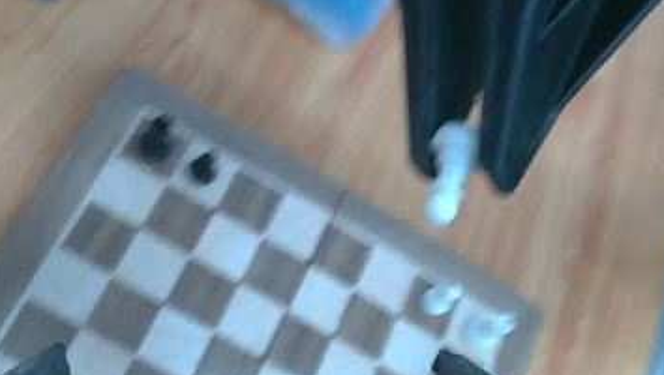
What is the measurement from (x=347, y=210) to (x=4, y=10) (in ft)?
0.76

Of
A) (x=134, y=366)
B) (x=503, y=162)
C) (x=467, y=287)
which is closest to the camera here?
(x=503, y=162)

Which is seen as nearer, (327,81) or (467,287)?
(467,287)

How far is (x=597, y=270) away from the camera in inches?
21.80

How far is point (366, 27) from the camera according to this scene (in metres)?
0.54

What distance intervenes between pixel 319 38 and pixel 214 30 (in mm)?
70

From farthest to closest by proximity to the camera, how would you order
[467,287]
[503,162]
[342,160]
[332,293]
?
[342,160] → [467,287] → [332,293] → [503,162]

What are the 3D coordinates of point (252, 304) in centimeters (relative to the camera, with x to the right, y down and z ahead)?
(-4.3, 6.2, 42.4)

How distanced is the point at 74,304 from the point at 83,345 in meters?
0.02

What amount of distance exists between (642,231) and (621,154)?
5.8 cm

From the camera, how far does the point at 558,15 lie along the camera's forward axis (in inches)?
7.97

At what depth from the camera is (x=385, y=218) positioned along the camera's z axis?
47.7 cm

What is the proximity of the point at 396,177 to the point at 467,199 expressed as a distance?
5.1cm

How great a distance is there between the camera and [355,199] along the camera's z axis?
47.4 centimetres

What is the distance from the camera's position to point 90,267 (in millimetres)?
400

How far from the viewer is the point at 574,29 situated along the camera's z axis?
0.704 ft

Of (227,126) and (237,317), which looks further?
(227,126)

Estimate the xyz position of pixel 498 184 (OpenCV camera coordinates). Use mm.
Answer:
(40, 0, 205)

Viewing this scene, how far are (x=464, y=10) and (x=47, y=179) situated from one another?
29.2 centimetres

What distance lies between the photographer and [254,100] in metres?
0.51

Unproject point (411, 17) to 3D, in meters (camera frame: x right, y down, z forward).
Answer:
(0.019, -0.041, 0.208)

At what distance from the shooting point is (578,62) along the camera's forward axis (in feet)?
0.72

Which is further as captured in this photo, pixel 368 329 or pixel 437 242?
pixel 437 242
